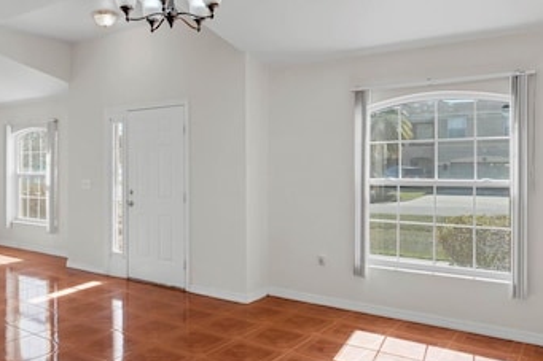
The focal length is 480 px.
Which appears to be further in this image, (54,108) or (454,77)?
(54,108)

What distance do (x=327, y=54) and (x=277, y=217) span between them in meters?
1.73

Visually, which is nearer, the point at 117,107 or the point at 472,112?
the point at 472,112

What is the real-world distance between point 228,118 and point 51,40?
9.11ft

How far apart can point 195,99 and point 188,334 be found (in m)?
2.50

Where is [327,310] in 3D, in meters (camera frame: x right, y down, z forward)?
(0.51, 1.25, 4.67)

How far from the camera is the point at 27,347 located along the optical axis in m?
3.46

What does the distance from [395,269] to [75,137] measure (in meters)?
4.28

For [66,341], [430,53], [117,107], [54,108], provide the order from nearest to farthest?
[66,341]
[430,53]
[117,107]
[54,108]

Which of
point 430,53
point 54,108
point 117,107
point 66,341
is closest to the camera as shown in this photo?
point 66,341

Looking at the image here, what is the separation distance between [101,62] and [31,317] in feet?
10.5

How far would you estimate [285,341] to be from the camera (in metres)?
3.83

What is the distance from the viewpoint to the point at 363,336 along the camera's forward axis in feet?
13.1

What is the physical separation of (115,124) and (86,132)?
497mm

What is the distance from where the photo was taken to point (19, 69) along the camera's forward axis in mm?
5709

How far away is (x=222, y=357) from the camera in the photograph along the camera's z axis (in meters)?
3.46

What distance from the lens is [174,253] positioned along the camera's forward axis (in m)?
5.35

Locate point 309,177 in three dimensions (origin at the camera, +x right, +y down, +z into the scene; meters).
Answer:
(0.37, -0.03, 4.90)

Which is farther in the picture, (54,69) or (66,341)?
(54,69)

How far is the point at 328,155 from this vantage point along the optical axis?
478 cm

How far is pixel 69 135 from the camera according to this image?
20.1 feet

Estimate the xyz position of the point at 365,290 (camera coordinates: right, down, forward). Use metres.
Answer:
(0.87, 1.04, 4.65)

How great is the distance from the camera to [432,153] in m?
4.41
